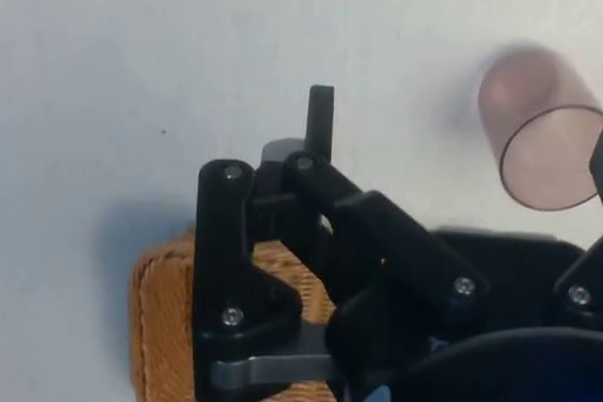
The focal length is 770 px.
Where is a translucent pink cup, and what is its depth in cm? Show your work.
Position in the image: (542, 116)
Edge pixels: (491, 144), (601, 108)
Size in the image = √((601 − 491)² + (144 − 108)²) = 116 px
Actual size ≈ 6.3 cm
Distance from the camera = focal length × actual size / size in the image = 770 × 6.3 / 116 = 41.8 cm
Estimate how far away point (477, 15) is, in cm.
47.8
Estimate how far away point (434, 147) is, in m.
0.532
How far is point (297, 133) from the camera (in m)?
0.521
